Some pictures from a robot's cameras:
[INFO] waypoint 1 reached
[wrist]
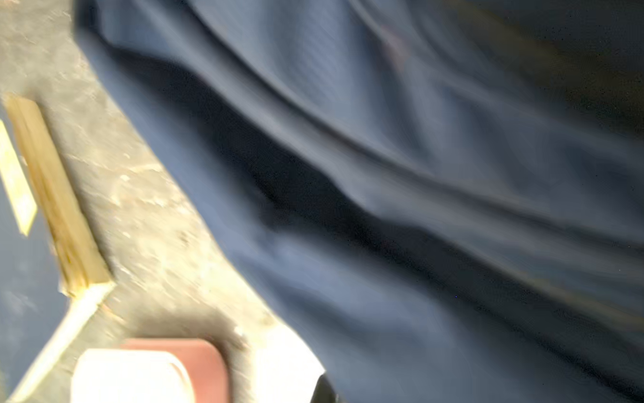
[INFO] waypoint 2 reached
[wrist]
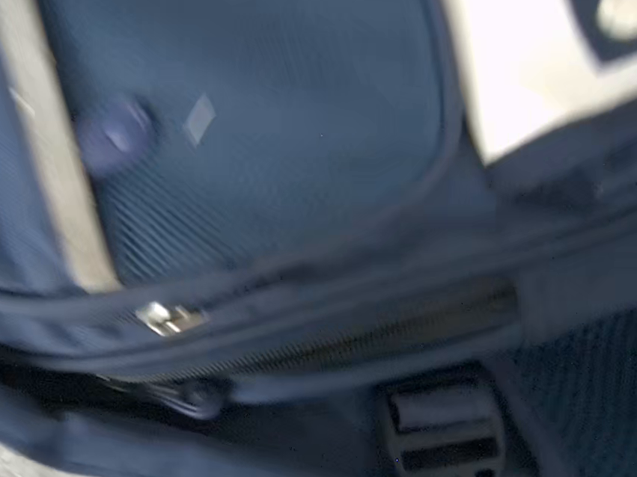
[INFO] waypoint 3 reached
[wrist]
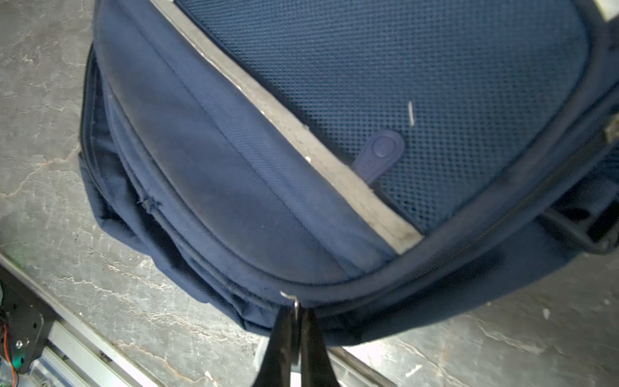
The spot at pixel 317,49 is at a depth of 3.8 inches.
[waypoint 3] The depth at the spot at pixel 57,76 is 10.9 inches.
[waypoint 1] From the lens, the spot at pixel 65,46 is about 11.5 inches away.
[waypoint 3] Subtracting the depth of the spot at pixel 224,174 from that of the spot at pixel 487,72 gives -1.2 inches.
